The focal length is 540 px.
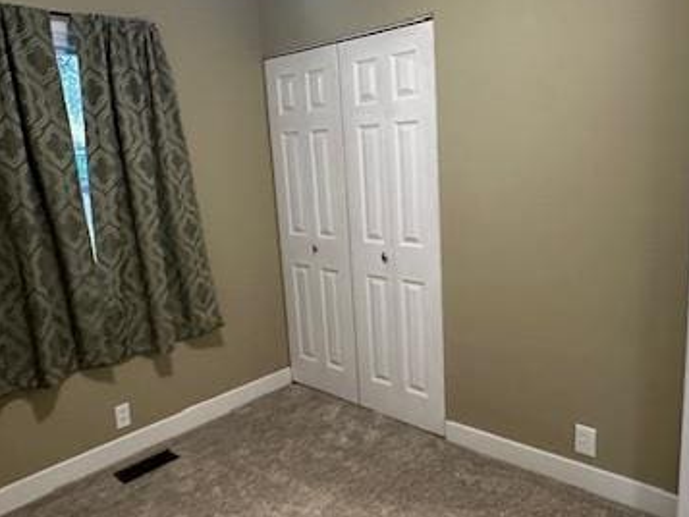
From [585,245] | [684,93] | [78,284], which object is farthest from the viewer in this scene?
[78,284]

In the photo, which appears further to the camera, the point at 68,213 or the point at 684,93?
the point at 68,213

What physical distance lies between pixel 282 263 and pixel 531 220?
1649mm

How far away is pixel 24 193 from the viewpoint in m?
2.24

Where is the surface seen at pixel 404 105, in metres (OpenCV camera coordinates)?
(0.29, -0.72, 2.51)

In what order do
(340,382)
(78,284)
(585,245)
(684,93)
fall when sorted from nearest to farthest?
(684,93) → (585,245) → (78,284) → (340,382)

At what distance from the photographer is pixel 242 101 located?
3064 mm

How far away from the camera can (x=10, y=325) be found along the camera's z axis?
2.29 m

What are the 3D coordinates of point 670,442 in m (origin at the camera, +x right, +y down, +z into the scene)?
(1.20, 0.68, 1.94)

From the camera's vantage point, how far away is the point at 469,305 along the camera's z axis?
8.09ft

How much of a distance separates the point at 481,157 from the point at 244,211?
1.45 m

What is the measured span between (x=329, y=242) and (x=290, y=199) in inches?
14.9

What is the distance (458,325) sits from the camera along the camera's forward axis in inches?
99.5

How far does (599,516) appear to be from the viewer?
80.3 inches

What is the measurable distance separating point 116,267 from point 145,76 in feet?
3.03

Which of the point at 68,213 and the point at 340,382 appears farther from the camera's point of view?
the point at 340,382

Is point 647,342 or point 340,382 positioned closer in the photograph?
point 647,342

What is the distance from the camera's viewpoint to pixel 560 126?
6.66 feet

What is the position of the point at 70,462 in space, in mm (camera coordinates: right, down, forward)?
(-1260, 941, 2561)

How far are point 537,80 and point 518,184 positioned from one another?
41cm

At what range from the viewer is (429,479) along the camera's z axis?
2.37 metres

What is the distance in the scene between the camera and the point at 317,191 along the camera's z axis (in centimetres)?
303

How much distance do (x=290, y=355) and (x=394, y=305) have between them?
0.96m
